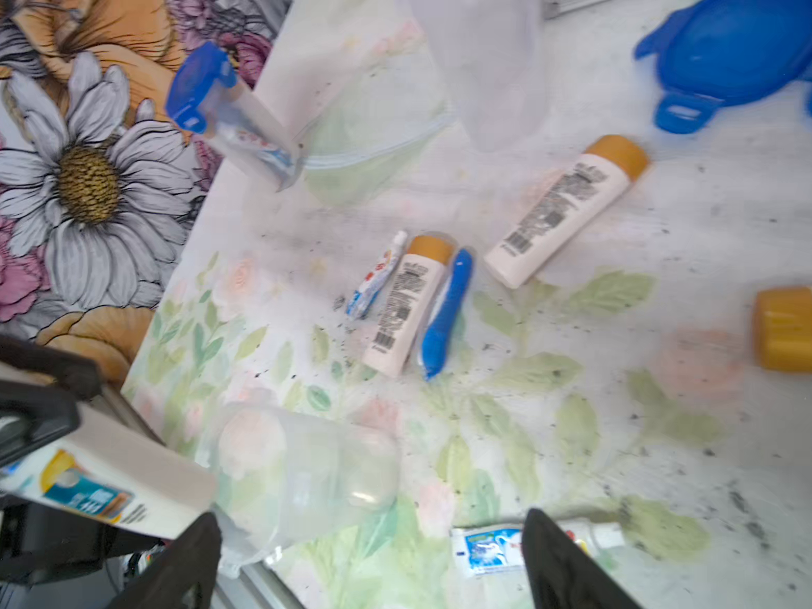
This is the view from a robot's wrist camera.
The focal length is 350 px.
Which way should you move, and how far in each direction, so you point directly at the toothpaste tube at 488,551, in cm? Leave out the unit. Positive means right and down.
(7.9, 14.0)
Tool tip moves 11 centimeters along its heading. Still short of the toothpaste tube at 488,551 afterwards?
No.
